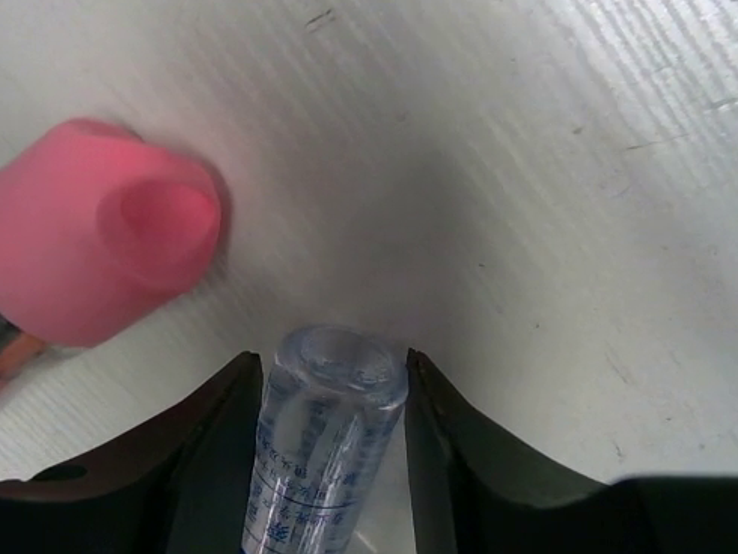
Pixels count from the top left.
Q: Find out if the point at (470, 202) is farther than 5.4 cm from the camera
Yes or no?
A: yes
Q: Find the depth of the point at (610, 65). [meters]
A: 0.117 m
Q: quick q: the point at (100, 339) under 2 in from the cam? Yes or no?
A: no
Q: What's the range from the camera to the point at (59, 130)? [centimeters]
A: 11.1 cm
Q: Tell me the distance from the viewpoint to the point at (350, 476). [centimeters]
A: 13.2 cm
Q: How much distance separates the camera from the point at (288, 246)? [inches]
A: 5.6 in
